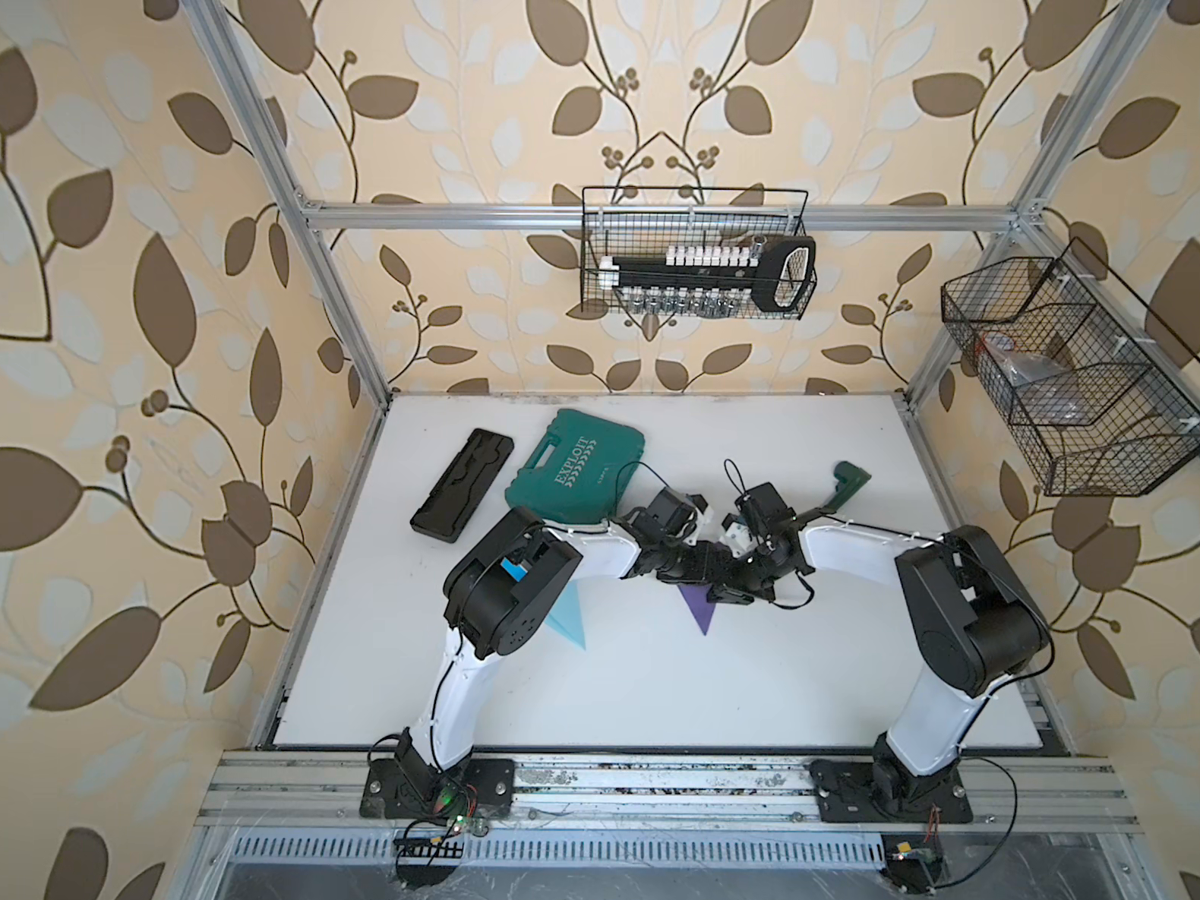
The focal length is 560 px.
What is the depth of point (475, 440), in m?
1.13
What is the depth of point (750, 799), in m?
0.74
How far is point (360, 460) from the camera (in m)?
1.19
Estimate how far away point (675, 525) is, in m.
0.81
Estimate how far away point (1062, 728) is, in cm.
83.8
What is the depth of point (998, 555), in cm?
51.8
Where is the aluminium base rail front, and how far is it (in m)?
(1062, 791), 0.755 m
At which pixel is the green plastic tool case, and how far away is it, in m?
(578, 468), 1.043 m
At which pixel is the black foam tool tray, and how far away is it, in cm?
(452, 503), 103.5 cm
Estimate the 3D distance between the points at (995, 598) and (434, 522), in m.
0.83
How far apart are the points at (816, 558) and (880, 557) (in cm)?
11.4
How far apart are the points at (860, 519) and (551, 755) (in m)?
0.66
